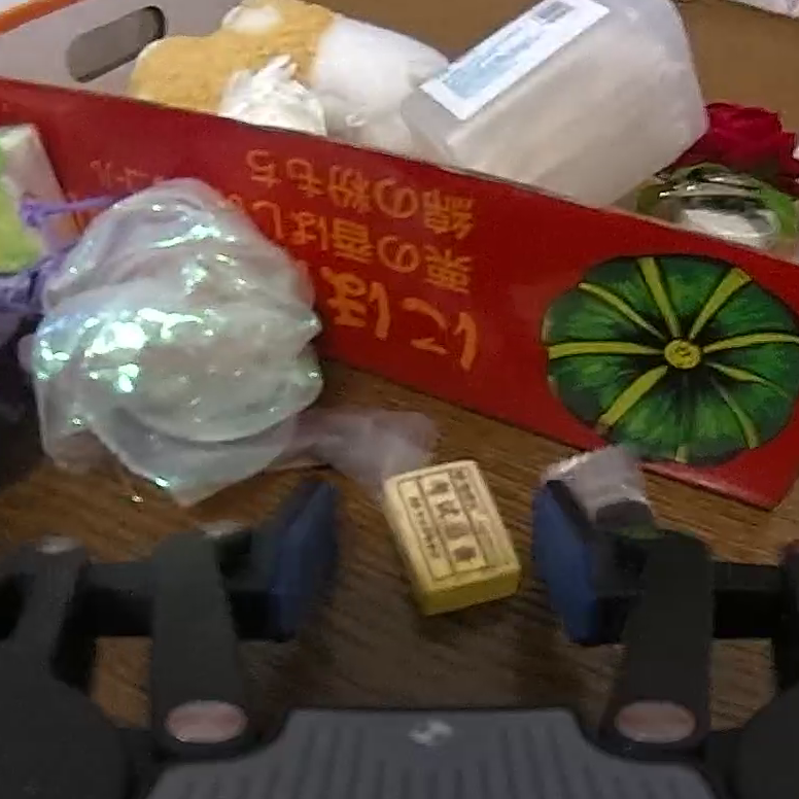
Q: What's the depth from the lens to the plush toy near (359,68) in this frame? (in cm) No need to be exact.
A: 29 cm
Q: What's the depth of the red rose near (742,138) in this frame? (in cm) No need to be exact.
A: 25 cm
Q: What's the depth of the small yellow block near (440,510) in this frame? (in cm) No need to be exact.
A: 16 cm
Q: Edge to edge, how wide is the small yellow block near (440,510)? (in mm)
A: 22 mm
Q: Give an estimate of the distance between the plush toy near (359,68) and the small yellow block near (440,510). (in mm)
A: 189 mm
